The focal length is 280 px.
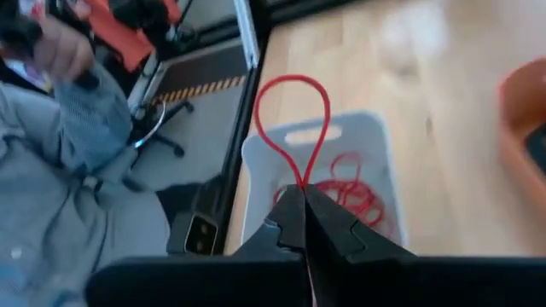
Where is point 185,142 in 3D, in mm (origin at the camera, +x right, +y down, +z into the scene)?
(-551, -66, 1767)

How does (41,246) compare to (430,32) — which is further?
(41,246)

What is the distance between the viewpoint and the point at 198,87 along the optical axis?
207.9 cm

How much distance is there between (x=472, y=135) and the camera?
0.918ft

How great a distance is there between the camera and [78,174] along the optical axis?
0.604 m

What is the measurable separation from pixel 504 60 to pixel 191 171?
1492 millimetres

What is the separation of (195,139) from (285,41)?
1.335 metres

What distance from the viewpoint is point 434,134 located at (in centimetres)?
29.6

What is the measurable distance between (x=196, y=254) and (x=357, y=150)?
19.9cm

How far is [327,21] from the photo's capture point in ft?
1.610

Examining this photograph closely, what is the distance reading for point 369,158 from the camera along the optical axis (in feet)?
0.952

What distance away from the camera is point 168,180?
1637 mm

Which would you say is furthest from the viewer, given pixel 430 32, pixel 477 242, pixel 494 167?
pixel 430 32

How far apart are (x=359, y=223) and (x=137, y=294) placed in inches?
2.12

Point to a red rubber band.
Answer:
(292, 128)

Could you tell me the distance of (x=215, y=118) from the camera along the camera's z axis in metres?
1.784

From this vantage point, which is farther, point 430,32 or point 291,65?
point 291,65

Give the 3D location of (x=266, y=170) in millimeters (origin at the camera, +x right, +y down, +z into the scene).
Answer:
(-6, 20, 315)
